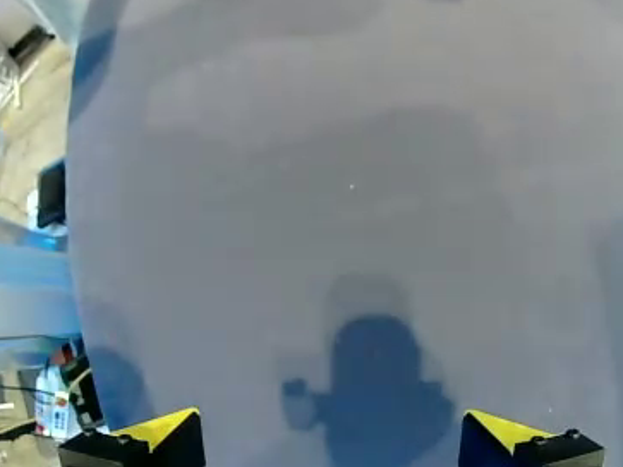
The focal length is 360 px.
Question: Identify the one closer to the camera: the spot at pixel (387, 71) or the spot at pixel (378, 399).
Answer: The spot at pixel (378, 399) is nearer.

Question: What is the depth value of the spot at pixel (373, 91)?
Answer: Somewhere near 312 mm.

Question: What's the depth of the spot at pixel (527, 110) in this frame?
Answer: Somewhere near 287 mm.

